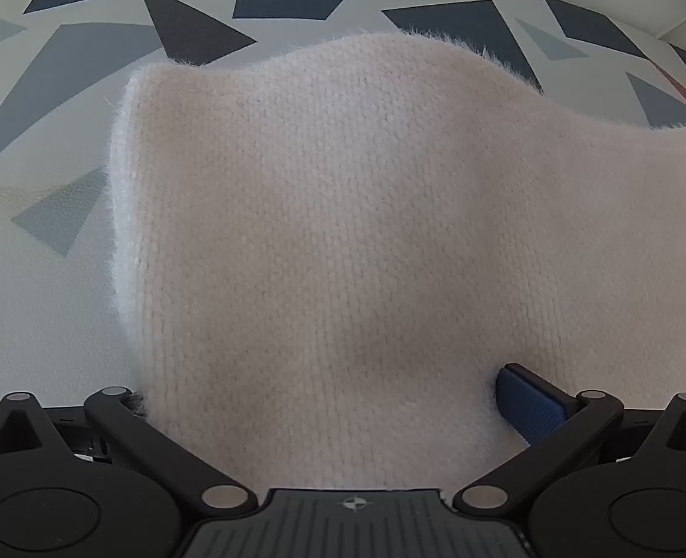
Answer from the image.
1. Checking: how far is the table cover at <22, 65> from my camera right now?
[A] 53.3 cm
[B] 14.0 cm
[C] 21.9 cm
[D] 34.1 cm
C
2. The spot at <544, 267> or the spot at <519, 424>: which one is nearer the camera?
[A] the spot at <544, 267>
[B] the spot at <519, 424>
B
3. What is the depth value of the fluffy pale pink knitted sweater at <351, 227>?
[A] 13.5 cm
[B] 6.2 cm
A
